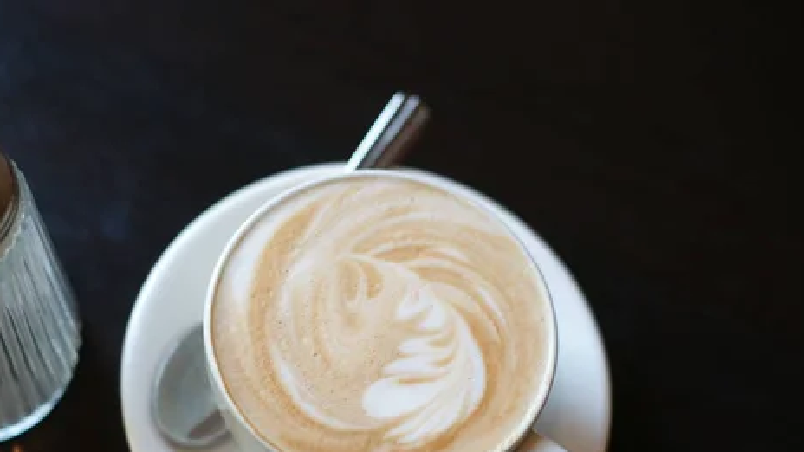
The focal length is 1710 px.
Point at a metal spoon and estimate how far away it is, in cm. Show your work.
Location: (188, 352)
Edge pixels: (163, 432), (416, 96)
Size in the image = sqrt((416 - 163)^2 + (432 - 96)^2) = 421 px
Real size ≈ 13.3 cm
Distance from the camera = focal length * real size / size in the image = 1710 * 13.3 / 421 = 54.0 cm
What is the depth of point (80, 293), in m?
0.580
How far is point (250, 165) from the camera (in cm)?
60.1
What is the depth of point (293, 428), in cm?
49.6
